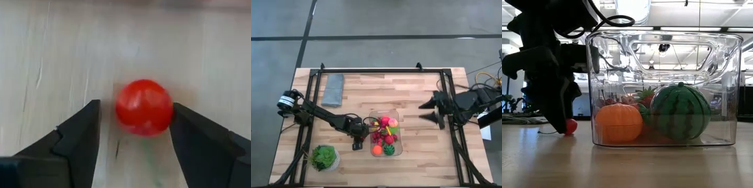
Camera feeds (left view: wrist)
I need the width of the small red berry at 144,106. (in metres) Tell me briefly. The small red berry at 144,106: about 0.024 meters.
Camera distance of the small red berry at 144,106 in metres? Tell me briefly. Looks like 0.092 meters.
